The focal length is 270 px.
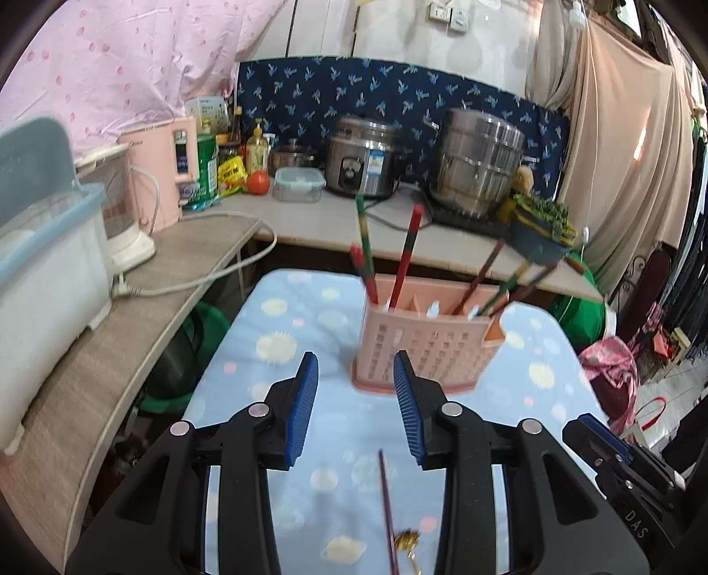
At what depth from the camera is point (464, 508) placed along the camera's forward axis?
0.131 ft

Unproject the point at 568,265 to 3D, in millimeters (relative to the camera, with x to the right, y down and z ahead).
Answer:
(781, -78, 768)

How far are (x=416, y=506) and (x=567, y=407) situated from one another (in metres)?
0.315

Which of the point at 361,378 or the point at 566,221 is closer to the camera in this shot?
the point at 361,378

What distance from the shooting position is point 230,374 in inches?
13.18

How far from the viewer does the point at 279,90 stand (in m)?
0.870

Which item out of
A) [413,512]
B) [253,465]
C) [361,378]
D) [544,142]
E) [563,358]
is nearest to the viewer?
[253,465]

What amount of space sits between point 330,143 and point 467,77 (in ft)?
2.099

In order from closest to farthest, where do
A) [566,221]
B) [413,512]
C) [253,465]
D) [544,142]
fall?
[253,465] → [413,512] → [566,221] → [544,142]

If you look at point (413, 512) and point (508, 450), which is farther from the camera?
point (413, 512)

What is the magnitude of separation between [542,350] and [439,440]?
519 millimetres

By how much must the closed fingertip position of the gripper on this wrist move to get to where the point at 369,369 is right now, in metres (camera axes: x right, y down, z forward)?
(0.018, 0.067, 0.196)

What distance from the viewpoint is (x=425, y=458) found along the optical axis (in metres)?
0.064

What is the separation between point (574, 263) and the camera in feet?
2.478

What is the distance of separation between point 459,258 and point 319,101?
0.827 metres

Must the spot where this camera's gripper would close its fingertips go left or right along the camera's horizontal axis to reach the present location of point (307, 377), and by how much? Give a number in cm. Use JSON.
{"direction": "left", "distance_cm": 1.9}

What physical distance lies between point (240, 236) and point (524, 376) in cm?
59.5

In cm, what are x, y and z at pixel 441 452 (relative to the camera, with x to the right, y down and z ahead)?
(2.4, 4.7, 6.4)

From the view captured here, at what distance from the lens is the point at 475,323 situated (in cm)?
27.2

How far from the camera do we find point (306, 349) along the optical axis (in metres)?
0.396

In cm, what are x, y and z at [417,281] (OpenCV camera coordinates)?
(7.6, -0.7, 32.1)

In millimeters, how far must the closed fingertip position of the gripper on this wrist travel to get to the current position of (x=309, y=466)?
212

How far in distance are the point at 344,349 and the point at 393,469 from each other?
0.196 meters

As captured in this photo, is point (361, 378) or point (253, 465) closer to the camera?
point (253, 465)

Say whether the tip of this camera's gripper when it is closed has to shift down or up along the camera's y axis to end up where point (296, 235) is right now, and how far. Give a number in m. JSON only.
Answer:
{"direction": "up", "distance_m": 0.151}

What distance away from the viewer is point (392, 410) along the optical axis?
32.7 cm

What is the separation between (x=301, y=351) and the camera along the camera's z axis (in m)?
0.391
